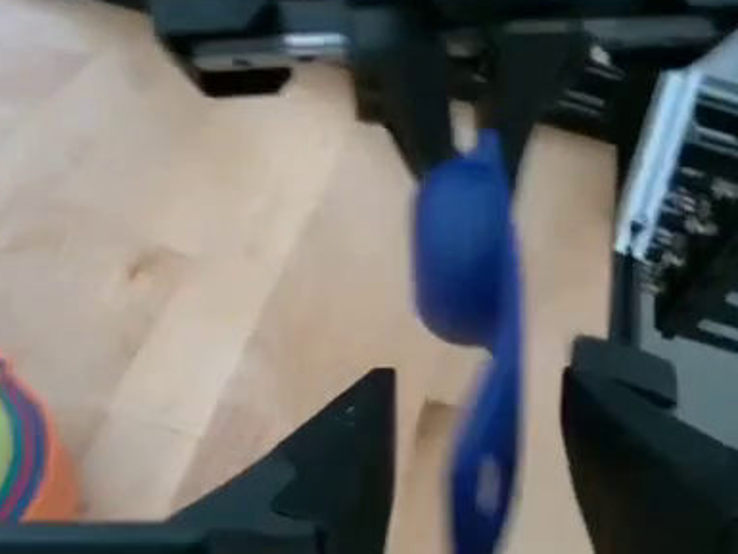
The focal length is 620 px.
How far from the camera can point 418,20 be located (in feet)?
0.601

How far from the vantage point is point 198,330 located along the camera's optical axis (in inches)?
12.58

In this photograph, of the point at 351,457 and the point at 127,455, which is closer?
the point at 351,457

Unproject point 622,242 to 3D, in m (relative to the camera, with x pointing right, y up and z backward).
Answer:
(0.161, 0.022, -0.384)

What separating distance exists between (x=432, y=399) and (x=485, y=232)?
177 millimetres

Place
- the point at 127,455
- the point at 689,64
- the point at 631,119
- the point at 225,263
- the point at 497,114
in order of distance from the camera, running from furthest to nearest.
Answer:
1. the point at 631,119
2. the point at 225,263
3. the point at 127,455
4. the point at 689,64
5. the point at 497,114

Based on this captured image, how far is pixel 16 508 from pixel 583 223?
0.336 m

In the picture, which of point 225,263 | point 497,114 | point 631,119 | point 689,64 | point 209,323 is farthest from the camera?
point 631,119

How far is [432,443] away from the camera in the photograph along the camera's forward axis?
29.2 centimetres

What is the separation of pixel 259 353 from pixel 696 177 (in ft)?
1.168

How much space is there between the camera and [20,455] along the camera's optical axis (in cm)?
21.4

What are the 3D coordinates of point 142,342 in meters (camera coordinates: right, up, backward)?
(-0.110, -0.032, -0.313)

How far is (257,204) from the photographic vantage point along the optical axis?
377 millimetres

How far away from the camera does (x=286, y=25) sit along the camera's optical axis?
0.202m

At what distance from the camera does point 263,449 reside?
284 mm

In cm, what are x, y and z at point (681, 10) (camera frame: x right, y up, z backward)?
(9.8, 8.3, -18.7)

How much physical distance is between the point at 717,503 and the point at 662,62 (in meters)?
0.200

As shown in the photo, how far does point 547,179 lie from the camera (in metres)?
0.418

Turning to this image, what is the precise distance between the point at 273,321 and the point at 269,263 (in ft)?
0.128

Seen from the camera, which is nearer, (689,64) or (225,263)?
(689,64)

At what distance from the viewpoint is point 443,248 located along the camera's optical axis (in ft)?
0.496

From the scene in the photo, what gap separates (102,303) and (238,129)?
0.500 ft

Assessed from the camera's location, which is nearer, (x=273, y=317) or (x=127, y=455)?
(x=127, y=455)
